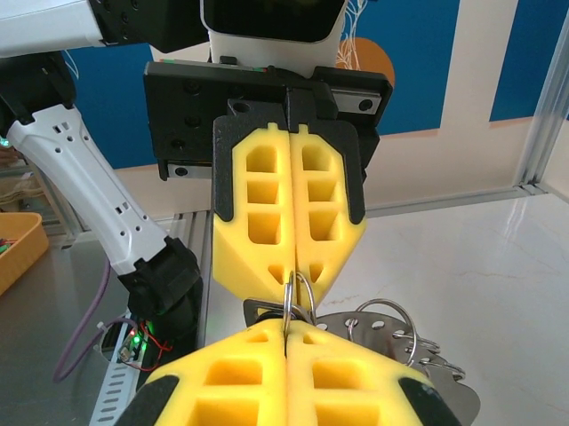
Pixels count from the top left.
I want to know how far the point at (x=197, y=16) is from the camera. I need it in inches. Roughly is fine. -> 8 in
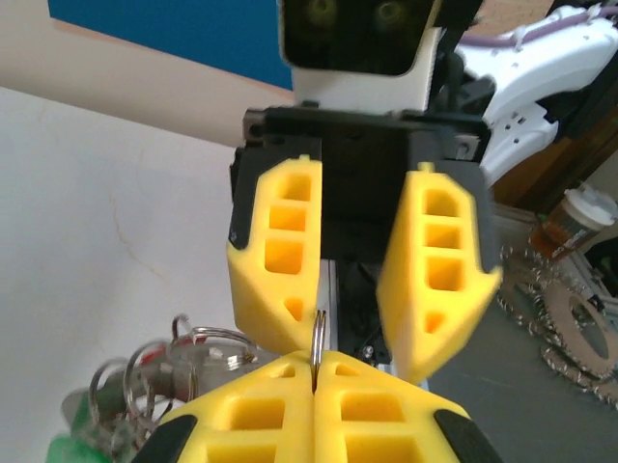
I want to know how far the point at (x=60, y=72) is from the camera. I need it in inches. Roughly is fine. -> 25 in
